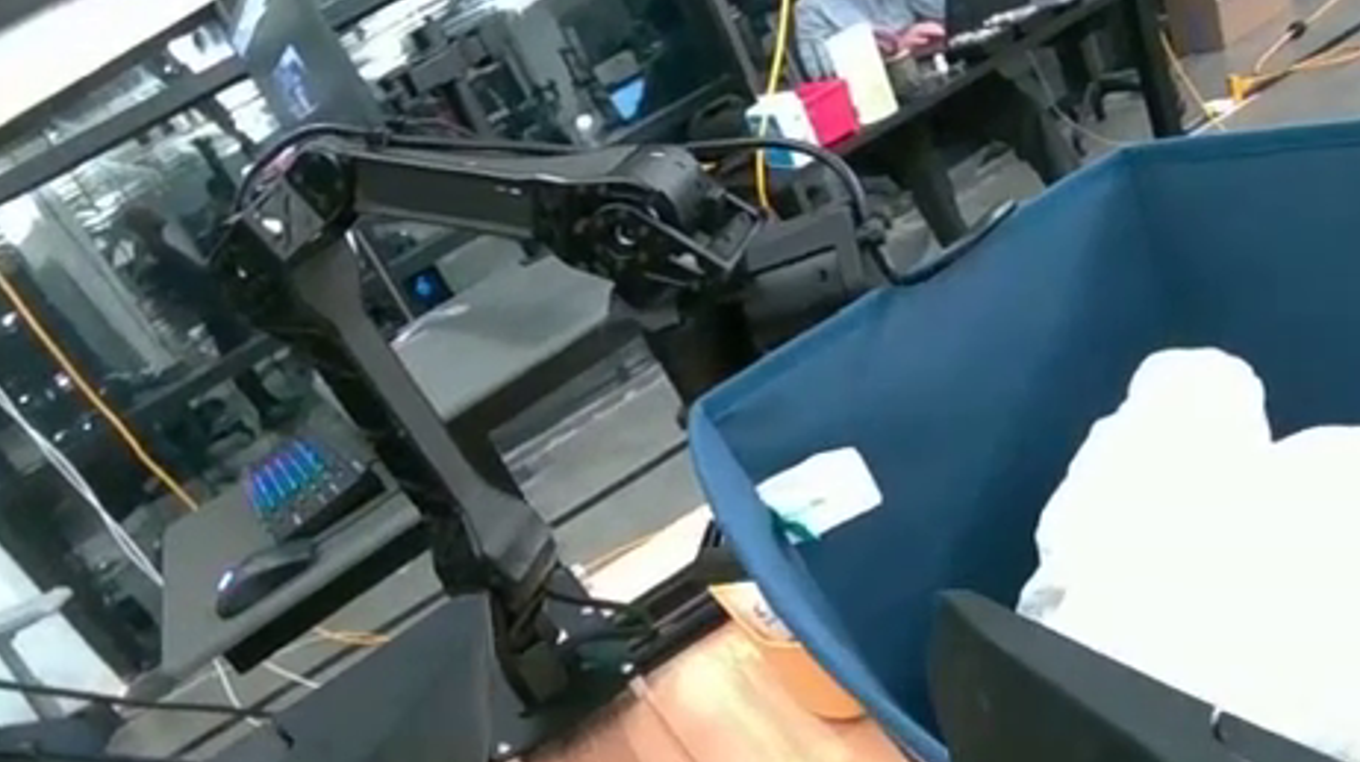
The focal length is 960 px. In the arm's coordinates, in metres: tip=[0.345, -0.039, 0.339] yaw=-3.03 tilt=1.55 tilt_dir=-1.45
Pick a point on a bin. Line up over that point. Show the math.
Bin: at (1334, 248)
Going straight down, the gripper lands: below the picture
Gap right in the picture ≈ 0.241 m
Gap up in the picture ≈ 0.302 m
Picture right, in the arm's axes = (cos(yaw), sin(yaw)) = (cos(-3.03), sin(-3.03)) = (-0.994, -0.111)
Picture up, in the arm's axes = (-sin(yaw), cos(yaw)) = (0.111, -0.994)
Move = gap right × picture right + gap up × picture up = 0.241 × (-0.994, -0.111) + 0.302 × (0.111, -0.994) = (-0.206, -0.327) m
Goal = tip + move = (0.345, -0.039) + (-0.206, -0.327) = (0.139, -0.366) m
Length of the move = √((-0.206)² + (-0.327)²) = 0.386 m
Lined up to begin with (within 0.02 m)? 0.386 ≥ 0.02, so no
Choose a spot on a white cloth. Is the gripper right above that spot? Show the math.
White cloth: at (1308, 572)
Going straight down, the gripper lands: below the picture
Gap right in the picture ≈ 0.134 m
Gap up in the picture ≈ 0.166 m
Picture right, in the arm's axes = (cos(yaw), sin(yaw)) = (cos(-3.03), sin(-3.03)) = (-0.994, -0.111)
Picture up, in the arm's axes = (-sin(yaw), cos(yaw)) = (0.111, -0.994)
Move = gap right × picture right + gap up × picture up = 0.134 × (-0.994, -0.111) + 0.166 × (0.111, -0.994) = (-0.115, -0.180) m
Goal = tip + move = (0.345, -0.039) + (-0.115, -0.180) = (0.230, -0.219) m
Length of the move = √((-0.115)² + (-0.180)²) = 0.214 m
Lined up (within 0.02 m)? 0.214 ≥ 0.02, so no
